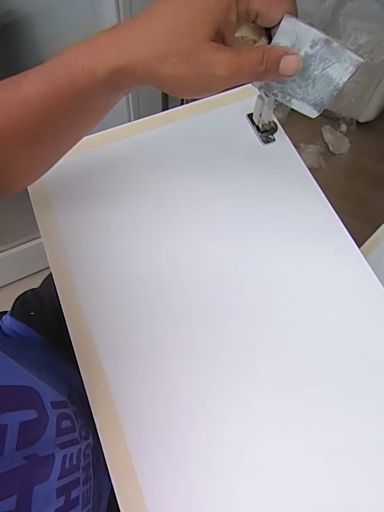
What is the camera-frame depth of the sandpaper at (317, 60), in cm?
23.3
